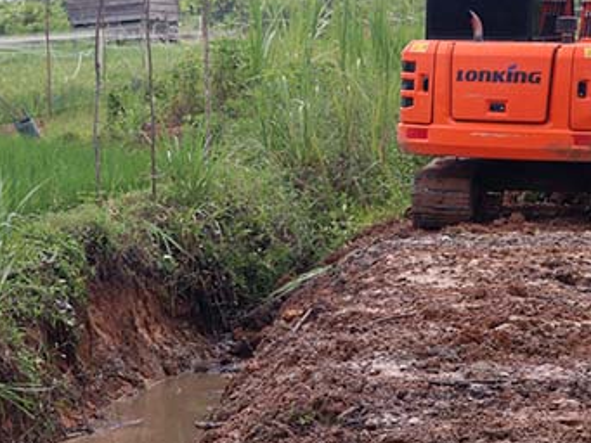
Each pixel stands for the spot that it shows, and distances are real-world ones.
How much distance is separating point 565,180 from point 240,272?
2554 millimetres

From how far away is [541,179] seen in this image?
37.3ft

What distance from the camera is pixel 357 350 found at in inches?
285

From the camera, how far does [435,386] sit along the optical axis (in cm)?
637

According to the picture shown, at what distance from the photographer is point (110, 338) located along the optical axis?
32.2ft

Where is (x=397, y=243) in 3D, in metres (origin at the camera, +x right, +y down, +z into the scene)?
(0.68, 0.14, 10.01)

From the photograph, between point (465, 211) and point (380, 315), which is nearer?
point (380, 315)

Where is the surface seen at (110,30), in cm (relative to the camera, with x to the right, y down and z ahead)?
(-409, -424, 3240)

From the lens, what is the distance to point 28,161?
38.2 feet

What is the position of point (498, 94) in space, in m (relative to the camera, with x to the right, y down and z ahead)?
(1.40, -0.89, 10.38)

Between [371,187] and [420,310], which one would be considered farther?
[371,187]

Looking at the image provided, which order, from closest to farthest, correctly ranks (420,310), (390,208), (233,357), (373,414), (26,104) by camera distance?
(373,414) → (420,310) → (233,357) → (390,208) → (26,104)

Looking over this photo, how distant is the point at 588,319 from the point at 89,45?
60.2ft

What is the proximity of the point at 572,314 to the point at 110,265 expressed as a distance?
12.1ft

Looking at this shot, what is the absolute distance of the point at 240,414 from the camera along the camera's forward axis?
718 cm

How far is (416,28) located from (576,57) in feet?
16.4

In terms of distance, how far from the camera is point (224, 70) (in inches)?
652

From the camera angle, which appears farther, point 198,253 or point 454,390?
point 198,253

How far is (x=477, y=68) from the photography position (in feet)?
34.0

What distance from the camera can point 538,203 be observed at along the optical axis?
12561mm

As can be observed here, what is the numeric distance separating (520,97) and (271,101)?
3.81 m

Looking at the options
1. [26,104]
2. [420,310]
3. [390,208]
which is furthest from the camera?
[26,104]

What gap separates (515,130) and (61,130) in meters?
8.11
